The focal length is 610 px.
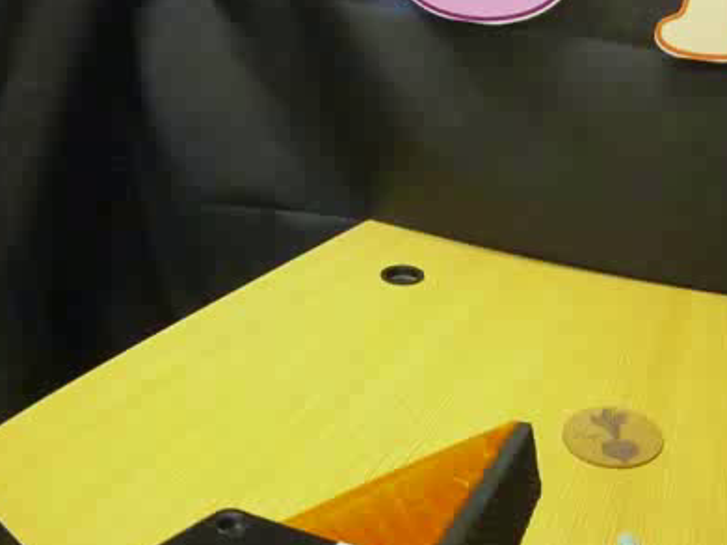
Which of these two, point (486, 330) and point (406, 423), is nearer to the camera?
point (406, 423)

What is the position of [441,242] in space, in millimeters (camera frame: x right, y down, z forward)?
(110, -47, 827)

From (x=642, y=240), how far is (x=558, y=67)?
0.261 metres

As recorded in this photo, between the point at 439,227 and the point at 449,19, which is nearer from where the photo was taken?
the point at 449,19

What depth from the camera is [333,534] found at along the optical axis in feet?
0.356

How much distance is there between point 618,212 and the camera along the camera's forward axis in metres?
0.664

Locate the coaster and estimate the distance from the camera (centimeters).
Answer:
(614, 438), 44.4 centimeters

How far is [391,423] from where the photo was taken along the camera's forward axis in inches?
19.35

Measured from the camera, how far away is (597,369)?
0.536 meters

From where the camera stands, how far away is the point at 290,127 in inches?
33.66

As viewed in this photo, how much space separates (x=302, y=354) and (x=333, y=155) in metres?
0.378

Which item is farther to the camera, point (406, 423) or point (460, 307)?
point (460, 307)

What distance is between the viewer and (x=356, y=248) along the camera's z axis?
811 mm

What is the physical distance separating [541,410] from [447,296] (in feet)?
0.746

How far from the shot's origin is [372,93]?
2.537 feet

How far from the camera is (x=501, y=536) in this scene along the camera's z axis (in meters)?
0.121

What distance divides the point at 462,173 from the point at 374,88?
17.6cm

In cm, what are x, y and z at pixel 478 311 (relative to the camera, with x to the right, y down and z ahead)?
(12.7, 4.8, 65.7)
